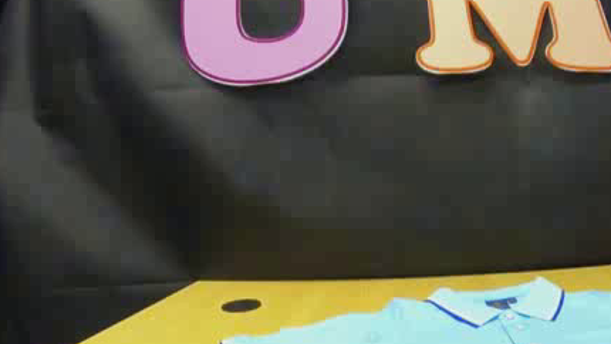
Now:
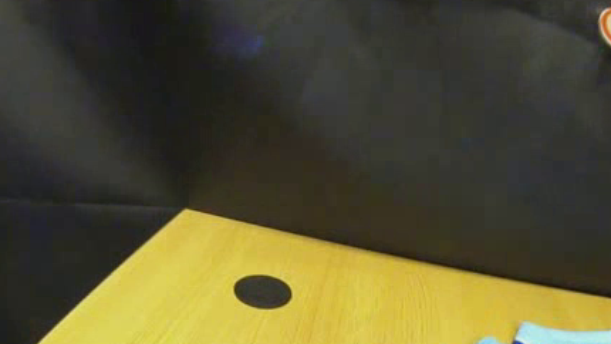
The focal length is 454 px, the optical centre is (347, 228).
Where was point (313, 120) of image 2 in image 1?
[258, 190]
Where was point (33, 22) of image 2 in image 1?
[69, 164]
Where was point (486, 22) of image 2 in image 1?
[343, 92]
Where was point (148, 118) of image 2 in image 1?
[158, 214]
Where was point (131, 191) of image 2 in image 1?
[157, 273]
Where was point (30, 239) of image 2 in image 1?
[94, 314]
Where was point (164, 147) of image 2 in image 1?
[173, 232]
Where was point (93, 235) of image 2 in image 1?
[138, 303]
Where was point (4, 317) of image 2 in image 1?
out of view
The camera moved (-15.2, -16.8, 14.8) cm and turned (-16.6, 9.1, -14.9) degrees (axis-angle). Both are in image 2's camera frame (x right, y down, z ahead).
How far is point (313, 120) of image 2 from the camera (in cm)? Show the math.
Match in image 1: (258, 190)
Lens distortion: too large to triangulate
Estimated depth ≈ 44.1 cm
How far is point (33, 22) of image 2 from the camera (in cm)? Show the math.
Match in image 1: (69, 164)
Lens distortion: too large to triangulate
Estimated depth ≈ 35.4 cm
